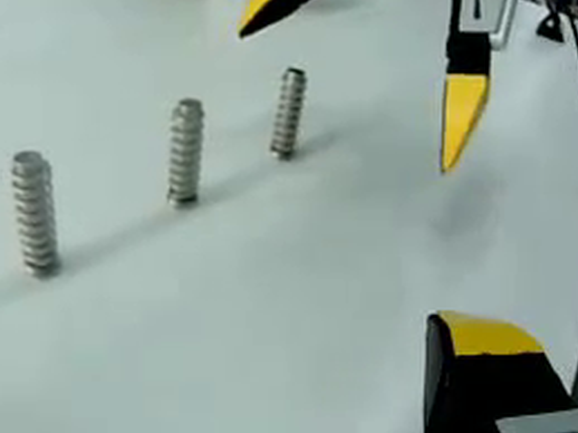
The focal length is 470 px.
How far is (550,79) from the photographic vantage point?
611mm

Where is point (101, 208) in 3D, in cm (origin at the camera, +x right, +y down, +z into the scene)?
(-9.5, -0.2, 22.9)

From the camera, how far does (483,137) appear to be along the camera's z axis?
39.1 cm

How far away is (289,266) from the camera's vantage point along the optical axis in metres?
0.226

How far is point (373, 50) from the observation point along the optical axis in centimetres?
54.5

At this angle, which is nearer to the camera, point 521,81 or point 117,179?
point 117,179

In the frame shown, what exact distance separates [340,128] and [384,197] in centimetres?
8.8

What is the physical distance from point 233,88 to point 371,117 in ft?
0.388

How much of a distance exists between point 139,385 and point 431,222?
0.188 meters

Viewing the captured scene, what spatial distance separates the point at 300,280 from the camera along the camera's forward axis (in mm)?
220

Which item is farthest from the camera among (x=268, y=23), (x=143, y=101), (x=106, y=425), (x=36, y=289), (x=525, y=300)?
(x=143, y=101)

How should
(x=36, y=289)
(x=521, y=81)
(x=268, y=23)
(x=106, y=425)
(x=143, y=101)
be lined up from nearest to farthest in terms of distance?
(x=106, y=425) → (x=36, y=289) → (x=268, y=23) → (x=143, y=101) → (x=521, y=81)

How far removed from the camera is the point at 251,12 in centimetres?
28.0

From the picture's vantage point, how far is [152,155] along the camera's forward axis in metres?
0.279

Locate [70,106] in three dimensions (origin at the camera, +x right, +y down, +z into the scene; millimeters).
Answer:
(-157, -78, 308)

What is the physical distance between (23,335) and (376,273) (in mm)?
161

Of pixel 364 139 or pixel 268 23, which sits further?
pixel 364 139

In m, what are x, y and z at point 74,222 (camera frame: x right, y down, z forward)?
(-0.104, 0.005, 0.217)

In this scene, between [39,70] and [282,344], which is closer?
[282,344]

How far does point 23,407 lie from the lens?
0.449ft

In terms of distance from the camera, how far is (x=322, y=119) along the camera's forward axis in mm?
363

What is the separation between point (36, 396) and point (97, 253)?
0.080m

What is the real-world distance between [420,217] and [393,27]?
1.586 ft
